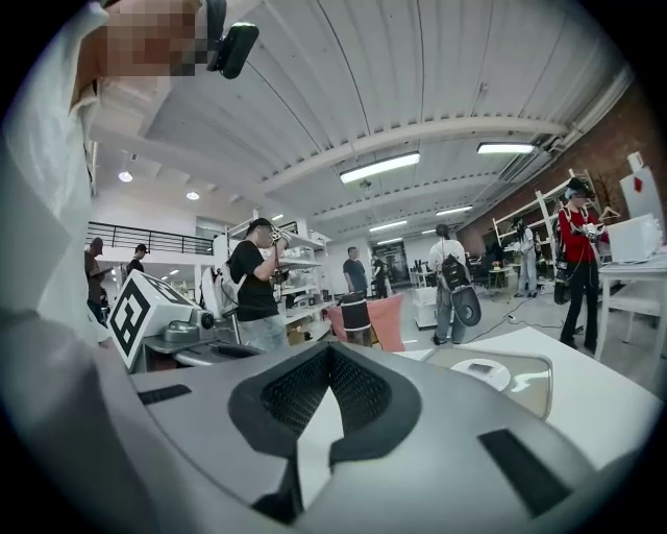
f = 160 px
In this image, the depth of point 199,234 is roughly 613.9 cm.
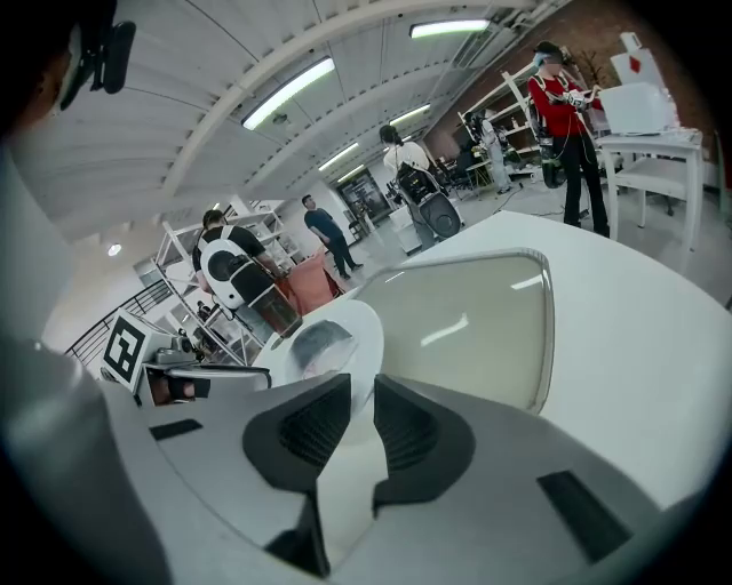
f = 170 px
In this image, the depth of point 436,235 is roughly 191.7 cm.
